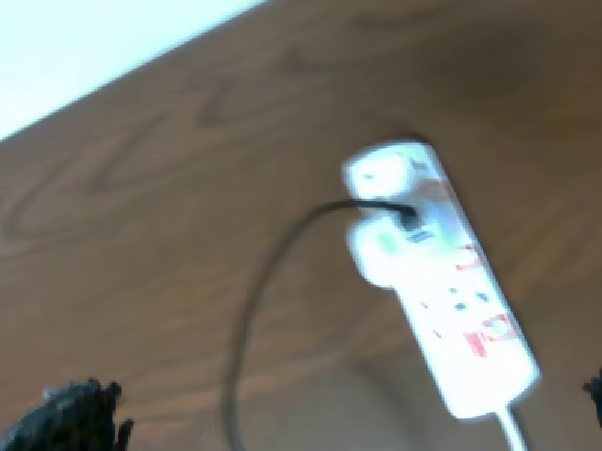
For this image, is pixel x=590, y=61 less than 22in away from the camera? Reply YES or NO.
YES.
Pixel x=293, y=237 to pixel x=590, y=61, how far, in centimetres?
27.9cm.
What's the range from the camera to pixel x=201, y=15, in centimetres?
48.1cm.
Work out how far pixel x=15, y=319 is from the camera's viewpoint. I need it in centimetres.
49.4cm.
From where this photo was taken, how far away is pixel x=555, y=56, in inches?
15.0in.
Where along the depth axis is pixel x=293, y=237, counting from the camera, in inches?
16.5in.
